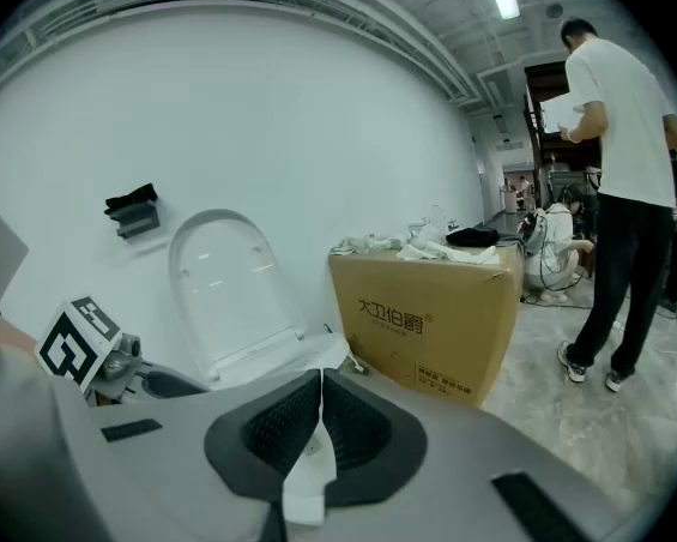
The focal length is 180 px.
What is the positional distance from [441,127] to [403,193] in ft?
5.11

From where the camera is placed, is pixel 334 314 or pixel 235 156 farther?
pixel 334 314

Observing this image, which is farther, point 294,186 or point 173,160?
point 294,186

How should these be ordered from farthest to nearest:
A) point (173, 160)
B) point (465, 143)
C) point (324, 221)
point (465, 143) → point (324, 221) → point (173, 160)

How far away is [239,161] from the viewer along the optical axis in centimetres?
67.0

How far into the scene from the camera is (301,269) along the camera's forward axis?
0.90 metres

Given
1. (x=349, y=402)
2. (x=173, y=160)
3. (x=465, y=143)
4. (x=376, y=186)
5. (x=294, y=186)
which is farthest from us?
(x=465, y=143)

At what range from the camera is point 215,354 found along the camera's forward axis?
1.597 ft

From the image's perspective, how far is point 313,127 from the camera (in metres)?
0.86

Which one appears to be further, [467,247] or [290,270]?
[290,270]

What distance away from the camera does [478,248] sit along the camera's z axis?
0.60m

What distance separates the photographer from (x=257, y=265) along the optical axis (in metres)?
0.59

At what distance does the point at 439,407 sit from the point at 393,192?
1.35m

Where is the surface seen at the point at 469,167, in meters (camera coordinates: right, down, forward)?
(2.203, -1.736, 2.457)

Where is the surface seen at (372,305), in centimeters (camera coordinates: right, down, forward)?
(15.1, 15.2, 79.1)

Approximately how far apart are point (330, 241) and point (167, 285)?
2.651 feet

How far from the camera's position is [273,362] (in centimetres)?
51.4

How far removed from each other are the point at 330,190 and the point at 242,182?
46.4 cm

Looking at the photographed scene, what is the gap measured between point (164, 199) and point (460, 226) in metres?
2.91

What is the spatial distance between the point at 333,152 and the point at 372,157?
0.33m

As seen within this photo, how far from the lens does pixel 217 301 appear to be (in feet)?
1.69

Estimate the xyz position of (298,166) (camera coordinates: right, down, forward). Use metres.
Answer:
(-0.196, -0.540, 0.839)

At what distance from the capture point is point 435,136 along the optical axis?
1710 millimetres
